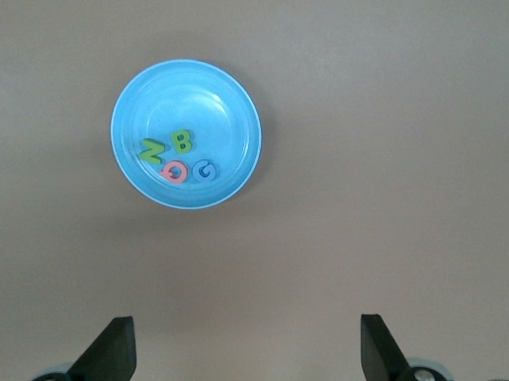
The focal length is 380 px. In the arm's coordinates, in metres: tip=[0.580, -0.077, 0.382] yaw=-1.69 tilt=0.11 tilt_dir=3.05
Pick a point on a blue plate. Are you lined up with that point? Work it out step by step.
Blue plate: pixel (186, 131)
Going straight down, the gripper lands at: (261, 163)
Gap right in the picture ≈ -0.101 m
Gap up in the picture ≈ 0.046 m
Picture right, in the arm's axes = (cos(yaw), sin(yaw)) = (cos(-1.69), sin(-1.69)) = (-0.119, -0.993)
Picture up, in the arm's axes = (-sin(yaw), cos(yaw)) = (0.993, -0.119)
Move = gap right * picture right + gap up * picture up = -0.101 * (-0.119, -0.993) + 0.046 * (0.993, -0.119) = (0.058, 0.095) m
Goal = tip + move = (0.580, -0.077) + (0.058, 0.095) = (0.638, 0.018) m
Length of the move = sqrt(0.058^2 + 0.095^2) = 0.111 m
Lined up (within 0.02 m)? 0.111 >= 0.02, so no
